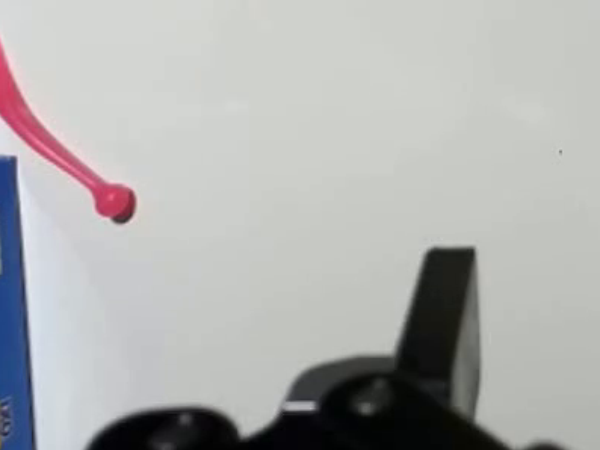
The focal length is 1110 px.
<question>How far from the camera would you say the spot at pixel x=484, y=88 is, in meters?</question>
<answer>0.532</answer>
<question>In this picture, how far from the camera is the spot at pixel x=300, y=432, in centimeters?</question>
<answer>12.1</answer>
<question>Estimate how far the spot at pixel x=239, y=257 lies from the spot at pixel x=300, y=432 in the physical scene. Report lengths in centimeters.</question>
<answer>49.3</answer>
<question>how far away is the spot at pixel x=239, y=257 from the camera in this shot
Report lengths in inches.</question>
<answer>24.1</answer>
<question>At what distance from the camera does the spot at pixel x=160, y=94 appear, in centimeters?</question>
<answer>61.1</answer>
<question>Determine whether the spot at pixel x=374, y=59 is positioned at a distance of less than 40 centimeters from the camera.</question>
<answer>no</answer>
